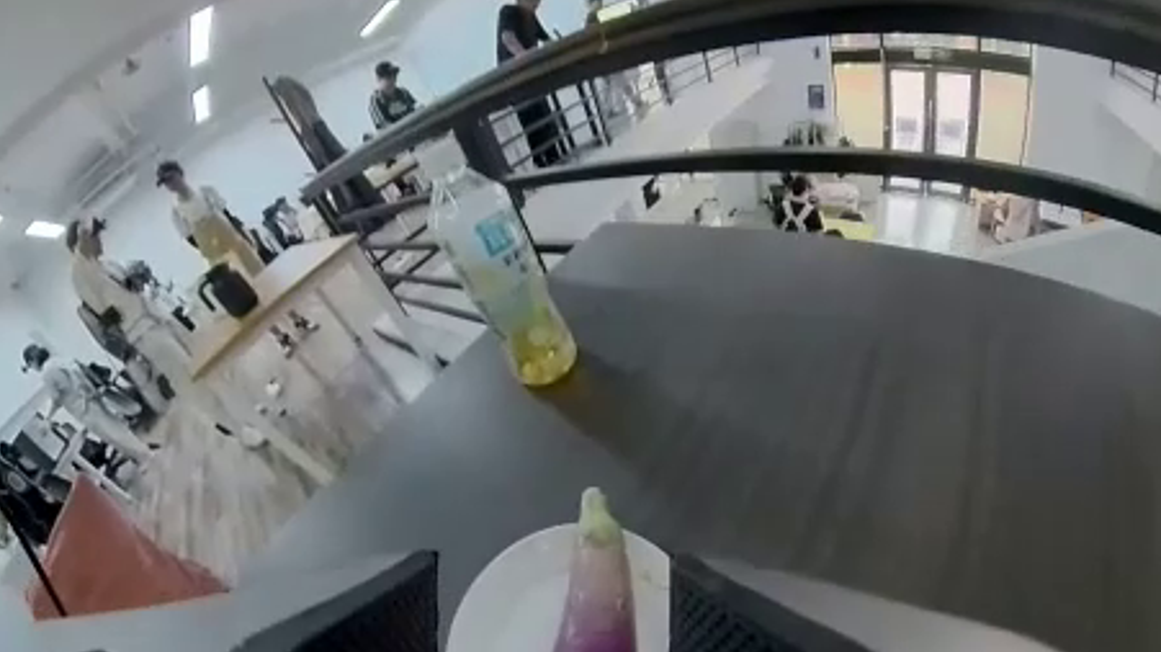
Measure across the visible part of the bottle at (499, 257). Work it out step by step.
Actual size ≈ 6.2 cm
Opposite edges: (456, 277), (531, 244)
Apparent size = √((531 - 456)² + (277 - 244)²) = 82 px
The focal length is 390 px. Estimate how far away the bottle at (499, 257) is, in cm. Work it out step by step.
Depth = focal length × actual size / apparent size = 390 × 6.2 / 82 = 29.5 cm
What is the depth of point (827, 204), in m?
4.520
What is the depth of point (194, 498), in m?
2.123
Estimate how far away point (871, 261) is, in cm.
30.6
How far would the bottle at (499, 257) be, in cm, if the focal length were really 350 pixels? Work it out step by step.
Depth = focal length × actual size / apparent size = 350 × 6.2 / 82 = 26.5 cm
